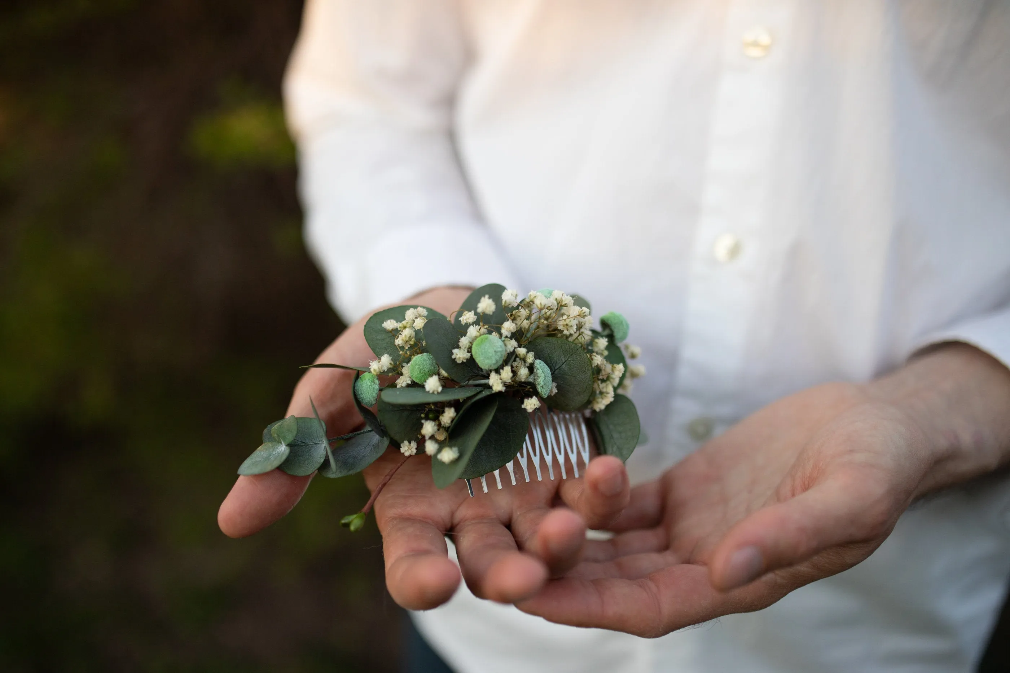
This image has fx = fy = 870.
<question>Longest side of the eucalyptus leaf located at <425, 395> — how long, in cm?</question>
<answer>3cm.</answer>
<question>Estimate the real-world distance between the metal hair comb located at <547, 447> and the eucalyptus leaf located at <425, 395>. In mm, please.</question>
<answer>Straight line: 54mm.</answer>
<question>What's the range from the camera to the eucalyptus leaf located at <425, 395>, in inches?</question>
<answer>It's 11in away.</answer>
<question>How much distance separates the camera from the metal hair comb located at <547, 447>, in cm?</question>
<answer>Close to 31cm.</answer>
